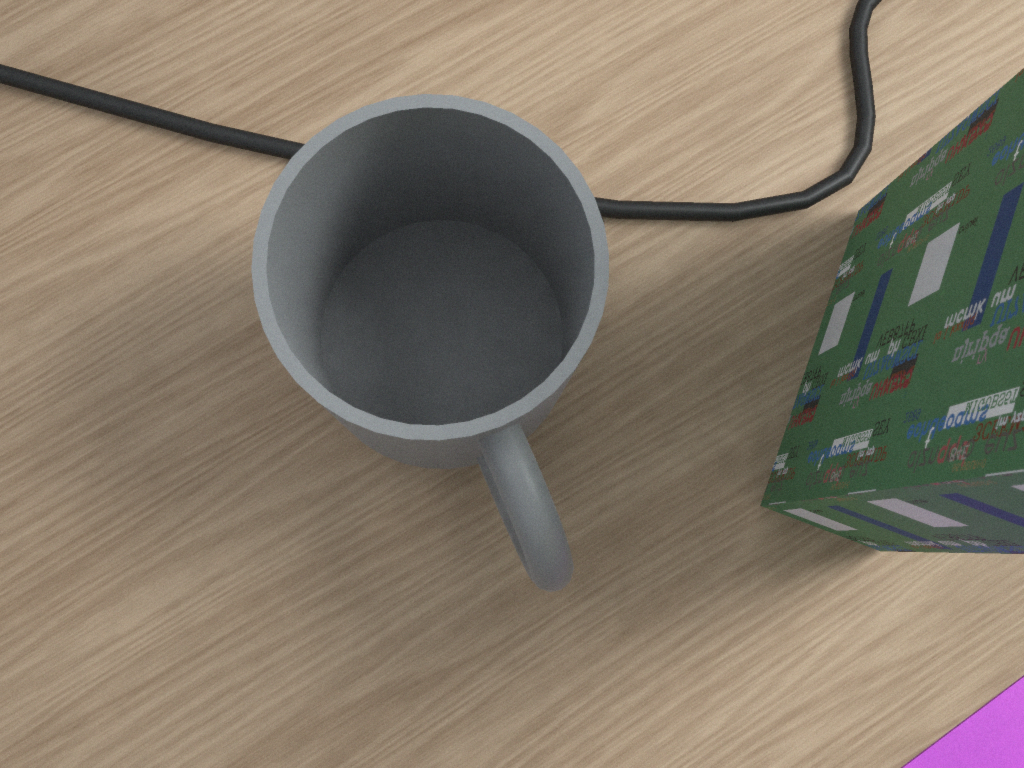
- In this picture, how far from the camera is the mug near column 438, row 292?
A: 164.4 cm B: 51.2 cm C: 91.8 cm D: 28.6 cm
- D: 28.6 cm
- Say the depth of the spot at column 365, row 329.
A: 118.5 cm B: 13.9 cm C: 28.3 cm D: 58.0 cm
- C: 28.3 cm
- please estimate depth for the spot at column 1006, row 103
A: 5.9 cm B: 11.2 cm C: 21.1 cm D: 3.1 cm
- C: 21.1 cm
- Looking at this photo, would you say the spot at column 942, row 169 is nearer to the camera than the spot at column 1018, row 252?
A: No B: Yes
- A: No
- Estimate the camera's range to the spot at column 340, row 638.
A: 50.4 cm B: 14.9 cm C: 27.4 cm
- C: 27.4 cm
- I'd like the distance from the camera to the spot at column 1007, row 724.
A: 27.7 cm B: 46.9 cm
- A: 27.7 cm
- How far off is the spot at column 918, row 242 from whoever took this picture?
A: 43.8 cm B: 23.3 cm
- B: 23.3 cm
